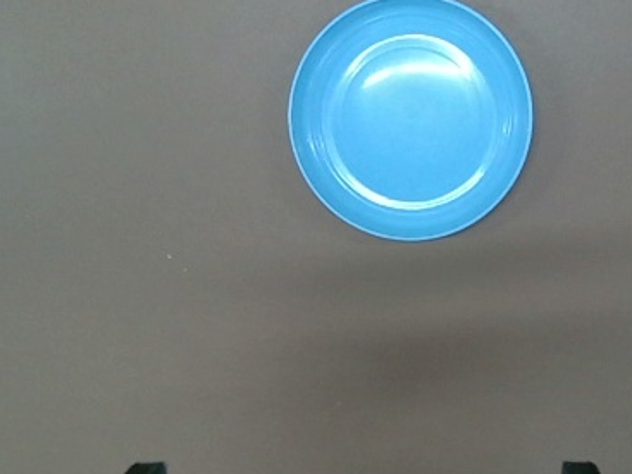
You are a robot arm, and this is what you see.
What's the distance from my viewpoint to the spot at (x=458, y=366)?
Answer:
Close to 584 mm.
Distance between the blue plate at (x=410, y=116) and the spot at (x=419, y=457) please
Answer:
Somewhere around 309 mm.
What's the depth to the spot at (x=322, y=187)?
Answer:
Somewhere near 560 mm.
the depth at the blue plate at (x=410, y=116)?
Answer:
Roughly 545 mm from the viewpoint.
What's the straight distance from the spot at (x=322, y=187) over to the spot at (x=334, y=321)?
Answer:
Looks like 124 mm.
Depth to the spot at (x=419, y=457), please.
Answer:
Around 608 mm.
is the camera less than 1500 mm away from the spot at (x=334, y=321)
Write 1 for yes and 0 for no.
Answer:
1
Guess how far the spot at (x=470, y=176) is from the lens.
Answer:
I'd say 543 mm.
